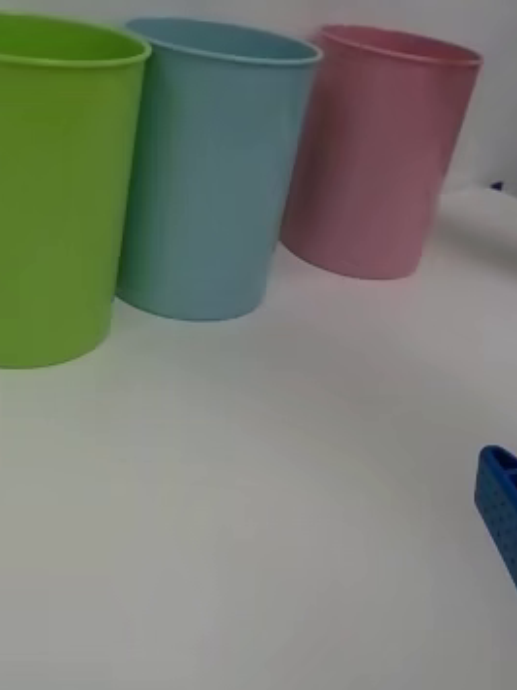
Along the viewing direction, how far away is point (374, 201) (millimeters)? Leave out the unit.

691

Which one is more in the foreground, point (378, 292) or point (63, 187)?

point (63, 187)

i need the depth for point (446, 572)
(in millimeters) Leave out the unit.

437

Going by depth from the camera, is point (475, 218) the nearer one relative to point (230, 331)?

Nope

